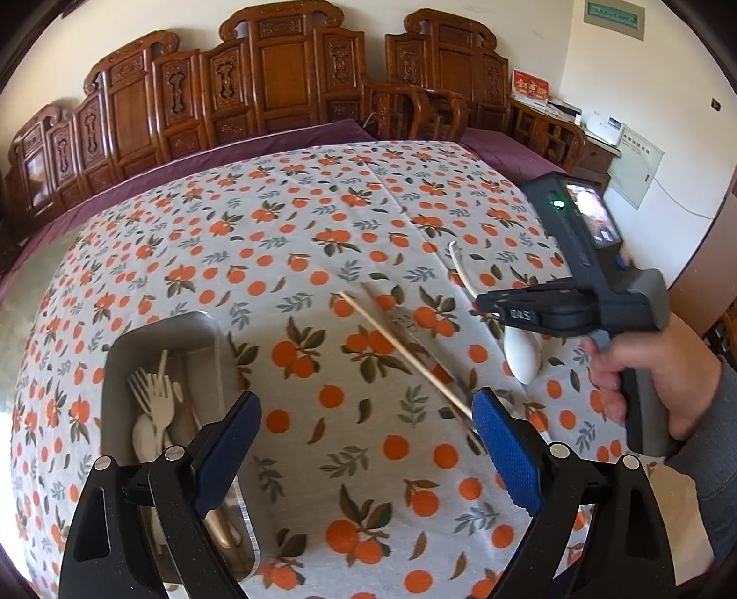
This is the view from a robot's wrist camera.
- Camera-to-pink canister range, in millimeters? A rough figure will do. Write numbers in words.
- not in frame
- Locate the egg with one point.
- not in this picture
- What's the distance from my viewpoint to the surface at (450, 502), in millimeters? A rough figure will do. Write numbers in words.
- one hundred seventy-one millimetres
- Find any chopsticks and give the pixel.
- (406, 355)
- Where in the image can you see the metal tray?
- (162, 324)
